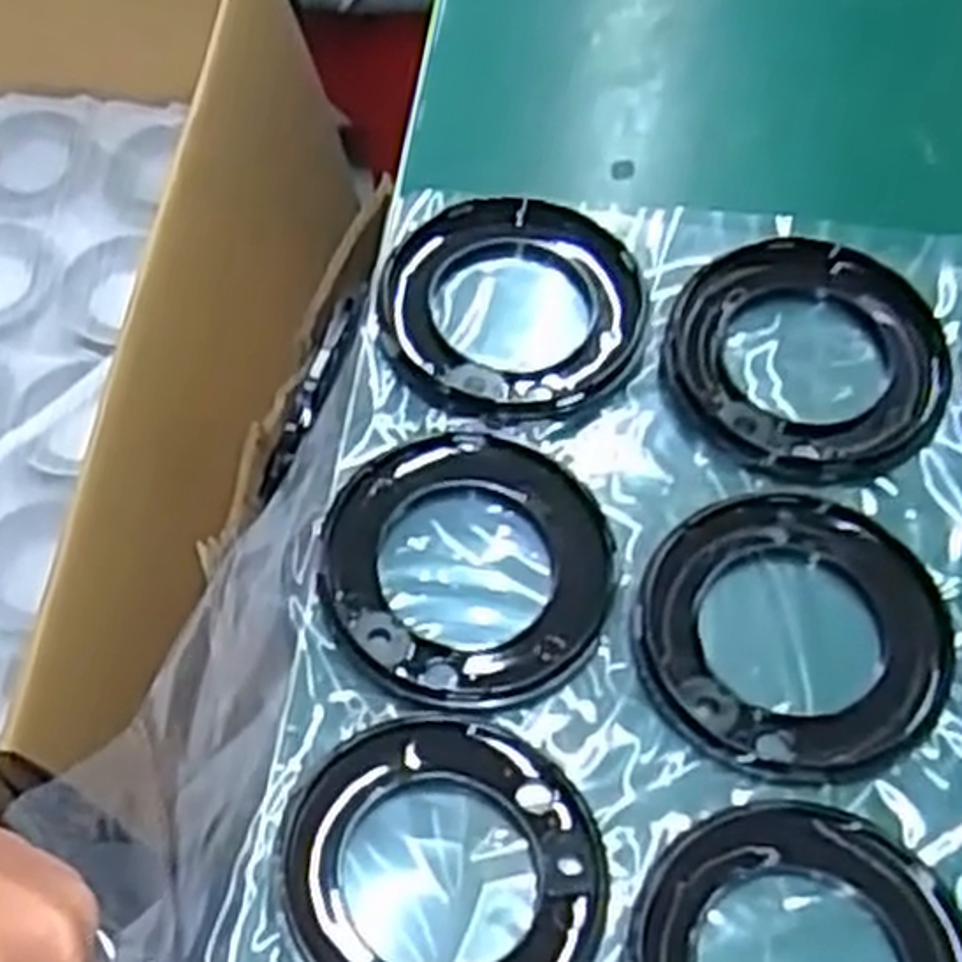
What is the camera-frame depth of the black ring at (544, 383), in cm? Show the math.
Opposite edges: (376, 311), (645, 311)
Real span across the line of sight: about 7.8 cm
Apparent span = 645 - 376 = 269 px
Focal length: about 1290 px
Depth = focal length * real span / apparent span = 1290 * 7.8 / 269 = 37.4 cm
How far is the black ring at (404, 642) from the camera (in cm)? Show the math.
Opposite edges: (316, 574), (613, 574)
Real span across the line of sight: about 7.8 cm
Apparent span = 613 - 316 = 297 px
Depth = focal length * real span / apparent span = 1290 * 7.8 / 297 = 33.9 cm
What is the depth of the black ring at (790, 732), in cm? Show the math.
Opposite edges: (634, 640), (953, 640)
Real span across the line of sight: about 8.2 cm
Apparent span = 953 - 634 = 319 px
Depth = focal length * real span / apparent span = 1290 * 8.2 / 319 = 33.2 cm
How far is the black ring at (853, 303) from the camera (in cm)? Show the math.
Opposite edges: (660, 362), (951, 362)
Real span across the line of sight: about 8.2 cm
Apparent span = 951 - 660 = 291 px
Depth = focal length * real span / apparent span = 1290 * 8.2 / 291 = 36.4 cm
